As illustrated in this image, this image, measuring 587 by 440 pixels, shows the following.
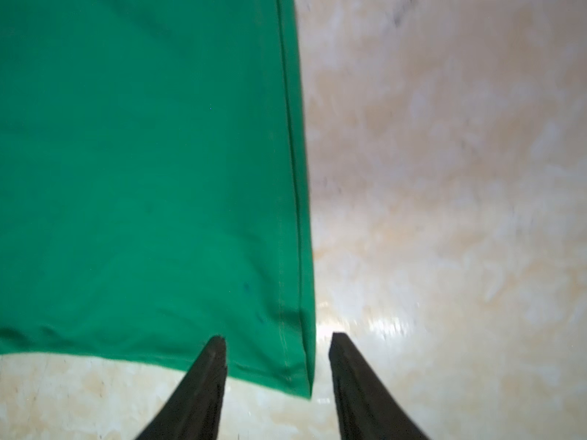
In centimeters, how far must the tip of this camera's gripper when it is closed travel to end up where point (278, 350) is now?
11.7

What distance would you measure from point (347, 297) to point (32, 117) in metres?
0.32

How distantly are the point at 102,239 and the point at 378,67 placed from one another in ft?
0.86

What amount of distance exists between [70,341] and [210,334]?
0.471 ft

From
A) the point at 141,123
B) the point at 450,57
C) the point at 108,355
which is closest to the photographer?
the point at 450,57

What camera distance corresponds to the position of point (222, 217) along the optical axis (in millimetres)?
197

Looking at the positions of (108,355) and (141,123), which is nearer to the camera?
(141,123)

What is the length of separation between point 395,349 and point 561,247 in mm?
126

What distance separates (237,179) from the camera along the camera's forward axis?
0.19 metres

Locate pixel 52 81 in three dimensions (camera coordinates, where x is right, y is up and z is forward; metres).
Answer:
(-0.218, 0.117, 0.206)

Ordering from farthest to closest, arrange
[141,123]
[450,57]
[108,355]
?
[108,355] > [141,123] > [450,57]

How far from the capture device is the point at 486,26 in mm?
170

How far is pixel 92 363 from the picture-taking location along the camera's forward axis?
0.739ft

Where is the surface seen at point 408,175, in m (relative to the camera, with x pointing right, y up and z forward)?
(0.082, 0.030, 0.182)

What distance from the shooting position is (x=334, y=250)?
0.19 metres

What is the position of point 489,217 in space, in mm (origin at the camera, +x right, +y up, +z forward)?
(134, 2, 179)

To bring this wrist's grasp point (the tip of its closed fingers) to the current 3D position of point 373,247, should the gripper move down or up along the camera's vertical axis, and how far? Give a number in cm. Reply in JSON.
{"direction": "up", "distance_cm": 2.9}

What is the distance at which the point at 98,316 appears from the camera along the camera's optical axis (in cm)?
21.7

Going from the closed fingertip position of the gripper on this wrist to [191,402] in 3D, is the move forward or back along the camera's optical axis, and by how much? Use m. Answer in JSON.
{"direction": "back", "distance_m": 0.032}

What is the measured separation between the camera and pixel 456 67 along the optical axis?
0.17 meters

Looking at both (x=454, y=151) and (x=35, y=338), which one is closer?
(x=454, y=151)

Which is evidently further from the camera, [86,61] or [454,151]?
[86,61]

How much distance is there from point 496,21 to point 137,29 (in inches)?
10.46

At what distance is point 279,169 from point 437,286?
0.460ft

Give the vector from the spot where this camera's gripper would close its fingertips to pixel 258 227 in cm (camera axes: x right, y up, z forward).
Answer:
(-2.1, 4.3, 9.9)

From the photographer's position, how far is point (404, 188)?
0.18 m

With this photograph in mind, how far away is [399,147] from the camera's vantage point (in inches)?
7.15
